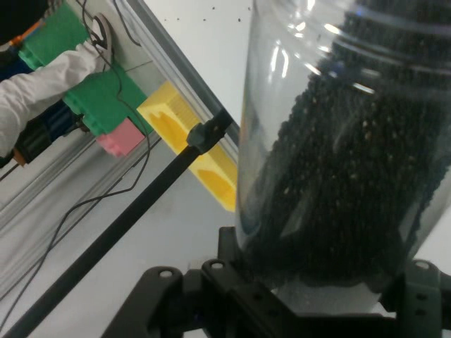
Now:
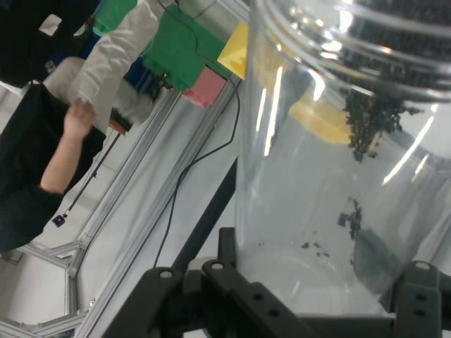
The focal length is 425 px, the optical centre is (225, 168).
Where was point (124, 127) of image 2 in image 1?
[25, 159]
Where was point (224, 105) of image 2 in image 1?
[137, 159]
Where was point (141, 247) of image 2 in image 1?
[8, 291]
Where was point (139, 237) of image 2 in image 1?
[9, 280]
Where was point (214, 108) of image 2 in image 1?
[126, 159]
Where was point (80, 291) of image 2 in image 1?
out of view
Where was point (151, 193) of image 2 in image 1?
[35, 234]
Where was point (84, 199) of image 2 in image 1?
out of view
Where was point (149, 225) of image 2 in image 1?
[23, 268]
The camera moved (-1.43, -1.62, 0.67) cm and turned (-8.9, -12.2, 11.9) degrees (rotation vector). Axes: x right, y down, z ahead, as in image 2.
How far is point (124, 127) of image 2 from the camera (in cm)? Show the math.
Match in image 1: (25, 159)
Lens distortion: small
With the camera's turn undone = (25, 159) rotated by (8.9, 12.2, -11.9) degrees = (121, 126)
Parallax in x = 121 - 124 = -3 px, too small to triangulate
Estimated depth ~ 265.8 cm
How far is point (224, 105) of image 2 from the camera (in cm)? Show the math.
Match in image 1: (137, 159)
Lens distortion: small
With the camera's turn undone = (137, 159) rotated by (8.9, 12.2, -11.9) degrees = (221, 102)
Parallax in x = 221 - 224 = -3 px, too small to triangulate
Estimated depth ~ 230.8 cm
